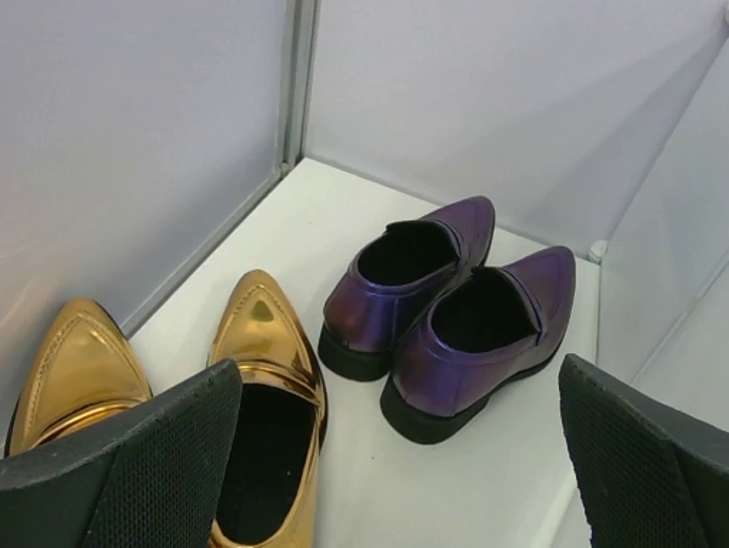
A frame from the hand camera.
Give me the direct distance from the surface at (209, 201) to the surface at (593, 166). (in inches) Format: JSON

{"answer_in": 17.6}

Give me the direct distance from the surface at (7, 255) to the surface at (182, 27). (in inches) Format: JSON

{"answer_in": 9.2}

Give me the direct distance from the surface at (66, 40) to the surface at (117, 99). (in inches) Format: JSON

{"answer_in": 2.6}

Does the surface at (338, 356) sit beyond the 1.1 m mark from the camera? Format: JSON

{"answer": false}

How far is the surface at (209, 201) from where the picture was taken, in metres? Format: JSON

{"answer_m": 0.634}

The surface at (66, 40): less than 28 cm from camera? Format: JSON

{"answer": false}

